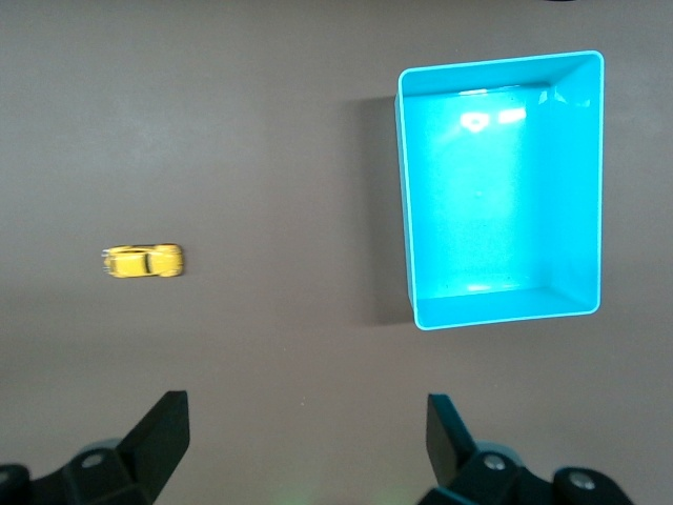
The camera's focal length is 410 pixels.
Looking at the gripper camera image, is the yellow beetle car at (160, 260) wider than 2.8 in? No
Assuming the turquoise bin at (501, 136) stays put, should the yellow beetle car at (160, 260) be carried down or up in the picture to reach it? Up
I'm trying to figure out the layout here. Is the turquoise bin at (501, 136) on the left or the right of the yellow beetle car at (160, 260) in the photo? Right
